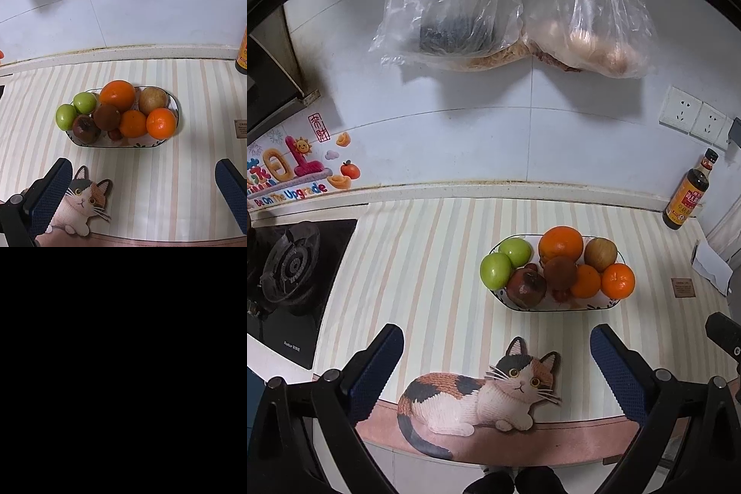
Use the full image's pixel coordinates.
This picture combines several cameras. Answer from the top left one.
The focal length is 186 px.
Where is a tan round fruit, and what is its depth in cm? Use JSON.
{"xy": [153, 100], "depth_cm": 39.3}
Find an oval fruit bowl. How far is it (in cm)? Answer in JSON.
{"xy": [144, 144], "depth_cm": 39.1}
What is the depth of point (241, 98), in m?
0.445
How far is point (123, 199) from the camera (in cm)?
35.8
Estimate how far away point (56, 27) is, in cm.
45.8
